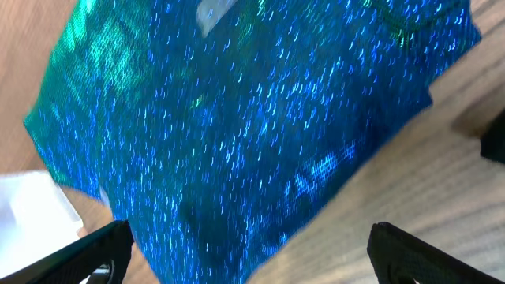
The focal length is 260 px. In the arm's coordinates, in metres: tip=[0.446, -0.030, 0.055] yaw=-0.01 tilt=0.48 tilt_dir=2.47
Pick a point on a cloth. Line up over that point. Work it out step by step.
Cloth: pixel (219, 126)
Spot straight below the gripper: (290, 186)
Gap right in the image ≈ -0.047 m
Gap up in the image ≈ 0.034 m
Image right, in the arm's axes = (cos(yaw), sin(yaw)) = (cos(-0.01), sin(-0.01)) = (1.000, -0.010)
Image up, in the arm's axes = (-sin(yaw), cos(yaw)) = (0.010, 1.000)
Move = gap right * image right + gap up * image up = -0.047 * (1.000, -0.010) + 0.034 * (0.010, 1.000) = (-0.047, 0.034) m
New position = tip + move = (0.446, -0.030) + (-0.047, 0.034) = (0.399, 0.004) m
Length of the move = sqrt((-0.047)^2 + 0.034^2) = 0.058 m
Lined up before moving (within 0.02 m)? 0.058 >= 0.02, so no
